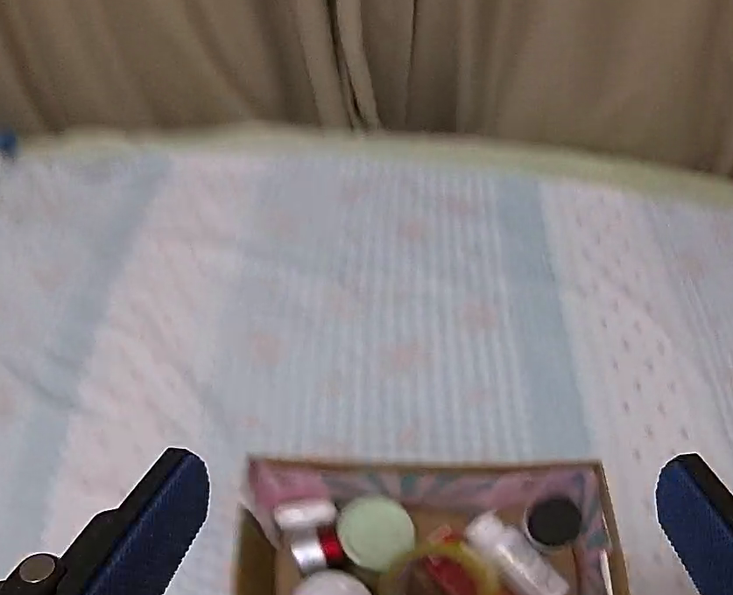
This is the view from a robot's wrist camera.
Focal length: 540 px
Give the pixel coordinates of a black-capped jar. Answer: x=555, y=520
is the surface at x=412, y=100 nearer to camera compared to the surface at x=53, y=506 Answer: no
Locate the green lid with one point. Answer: x=377, y=532
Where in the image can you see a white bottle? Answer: x=517, y=560
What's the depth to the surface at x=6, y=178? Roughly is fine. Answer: 82 cm
